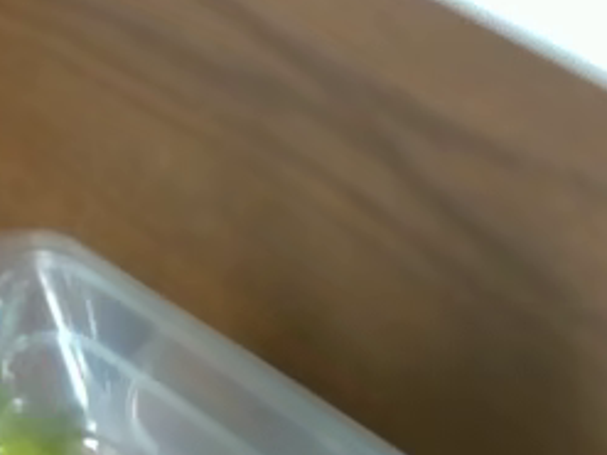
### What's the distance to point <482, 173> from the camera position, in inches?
13.8 in

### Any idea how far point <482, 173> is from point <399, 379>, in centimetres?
10.8 cm

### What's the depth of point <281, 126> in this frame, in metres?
0.350 m

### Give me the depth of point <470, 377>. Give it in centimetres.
29.0 cm

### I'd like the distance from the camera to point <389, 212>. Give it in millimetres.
330 mm

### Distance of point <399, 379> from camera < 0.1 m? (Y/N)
N

